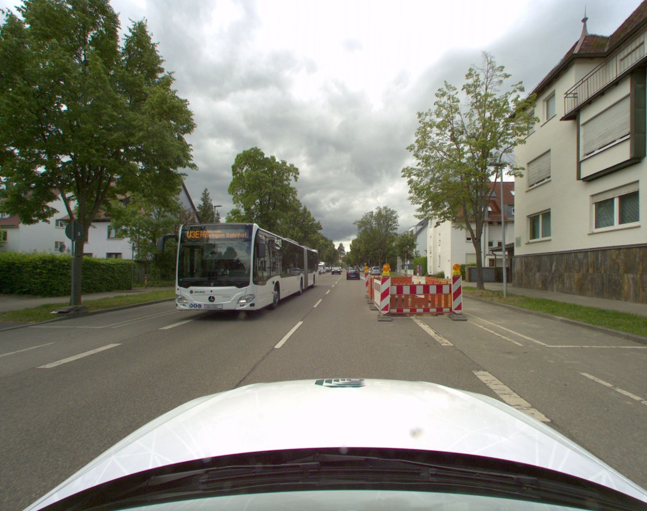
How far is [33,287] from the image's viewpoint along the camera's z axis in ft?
47.0

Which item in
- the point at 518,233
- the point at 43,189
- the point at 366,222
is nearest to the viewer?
the point at 43,189

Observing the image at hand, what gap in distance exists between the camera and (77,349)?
6.17m

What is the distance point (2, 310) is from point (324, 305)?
11.3 meters

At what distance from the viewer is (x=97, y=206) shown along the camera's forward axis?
453 inches

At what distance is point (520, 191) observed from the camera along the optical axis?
18238 mm

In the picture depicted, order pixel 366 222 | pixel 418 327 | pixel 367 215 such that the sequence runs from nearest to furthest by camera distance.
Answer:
pixel 418 327 → pixel 367 215 → pixel 366 222

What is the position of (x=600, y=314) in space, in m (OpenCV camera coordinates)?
(7.92, 1.66, 8.25)

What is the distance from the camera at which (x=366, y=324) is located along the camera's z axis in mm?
8215

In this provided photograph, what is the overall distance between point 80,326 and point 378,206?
64796 millimetres

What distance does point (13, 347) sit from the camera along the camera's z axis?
6.41m

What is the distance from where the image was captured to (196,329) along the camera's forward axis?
794cm

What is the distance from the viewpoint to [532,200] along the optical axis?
55.6ft

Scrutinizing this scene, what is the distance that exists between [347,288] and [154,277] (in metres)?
16.1

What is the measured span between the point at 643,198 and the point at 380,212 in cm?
5989

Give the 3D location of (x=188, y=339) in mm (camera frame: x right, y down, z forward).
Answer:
(-3004, 1850, 6806)

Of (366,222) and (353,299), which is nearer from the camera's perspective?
(353,299)

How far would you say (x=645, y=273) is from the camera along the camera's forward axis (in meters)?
9.87

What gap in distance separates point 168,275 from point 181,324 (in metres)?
16.3

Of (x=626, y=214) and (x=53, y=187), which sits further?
(x=626, y=214)

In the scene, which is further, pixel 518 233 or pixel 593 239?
pixel 518 233

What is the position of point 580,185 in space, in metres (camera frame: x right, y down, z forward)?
(11.56, -3.10, 13.14)

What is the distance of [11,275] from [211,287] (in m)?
12.2
